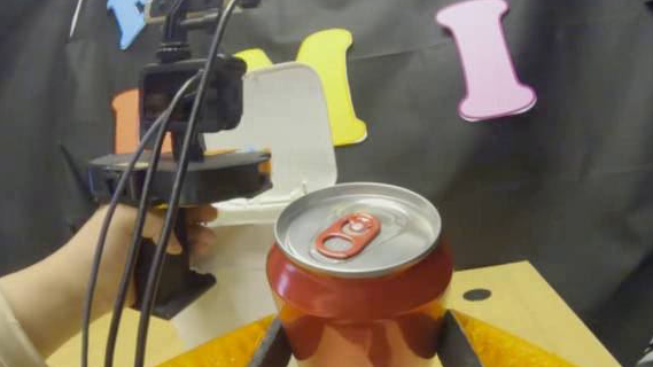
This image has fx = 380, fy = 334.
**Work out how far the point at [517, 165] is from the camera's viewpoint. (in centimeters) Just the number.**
68.0

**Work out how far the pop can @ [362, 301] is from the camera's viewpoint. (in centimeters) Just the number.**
10.5

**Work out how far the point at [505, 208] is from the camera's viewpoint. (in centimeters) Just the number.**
70.9

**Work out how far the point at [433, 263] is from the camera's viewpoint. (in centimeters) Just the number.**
11.3

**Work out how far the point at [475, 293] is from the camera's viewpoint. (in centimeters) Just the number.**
63.7

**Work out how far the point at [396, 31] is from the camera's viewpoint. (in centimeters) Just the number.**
74.5

